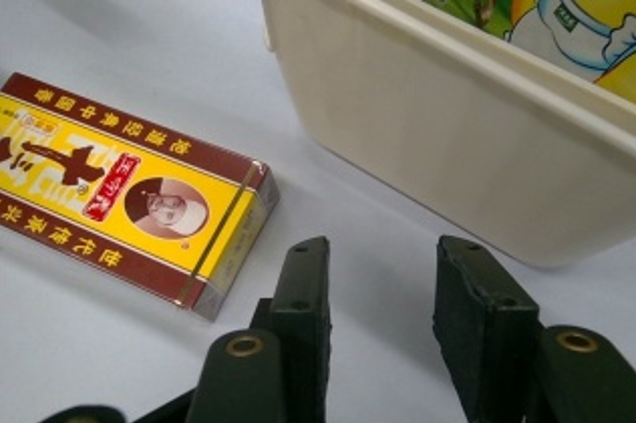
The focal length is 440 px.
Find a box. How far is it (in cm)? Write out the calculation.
Position in the image: (133, 196)
Edge pixels: (71, 254), (134, 117)
Size in pixels = √((134 − 71)² + (254 − 117)²) = 151 px
Actual size ≈ 5.7 cm
Distance from the camera = focal length × actual size / size in pixels = 440 × 5.7 / 151 = 16.6 cm
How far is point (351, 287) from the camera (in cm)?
16.9
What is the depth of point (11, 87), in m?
0.18
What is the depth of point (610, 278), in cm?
16.9
